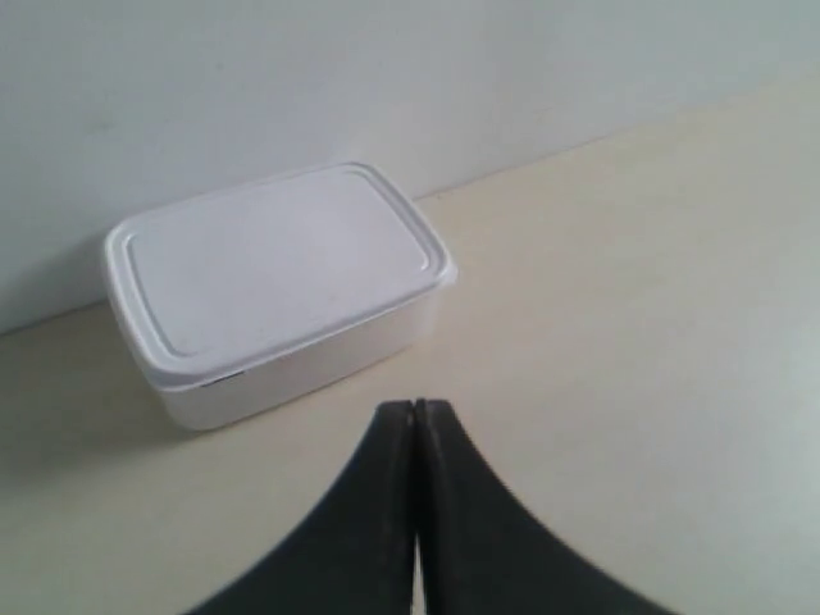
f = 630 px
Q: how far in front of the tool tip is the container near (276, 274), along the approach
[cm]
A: About 24.1 cm along the axis.
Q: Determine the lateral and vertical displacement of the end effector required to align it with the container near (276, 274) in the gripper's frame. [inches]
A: Go 3.1 in left and 2.1 in down.
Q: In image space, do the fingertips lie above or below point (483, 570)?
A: The fingertips appear above point (483, 570) in the picture.
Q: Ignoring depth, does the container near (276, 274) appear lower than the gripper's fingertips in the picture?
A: No.
